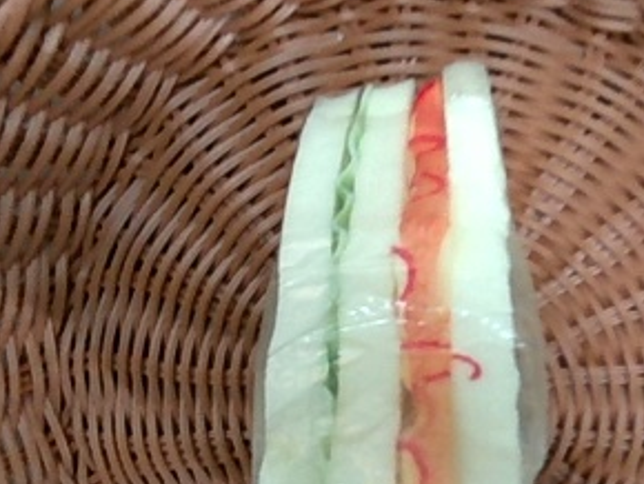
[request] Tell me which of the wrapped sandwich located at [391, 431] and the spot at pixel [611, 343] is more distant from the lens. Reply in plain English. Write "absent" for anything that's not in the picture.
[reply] Checking the wrapped sandwich located at [391, 431] against the spot at pixel [611, 343], the farther from the camera turns out to be the spot at pixel [611, 343].
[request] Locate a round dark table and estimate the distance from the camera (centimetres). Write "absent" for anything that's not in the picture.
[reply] absent
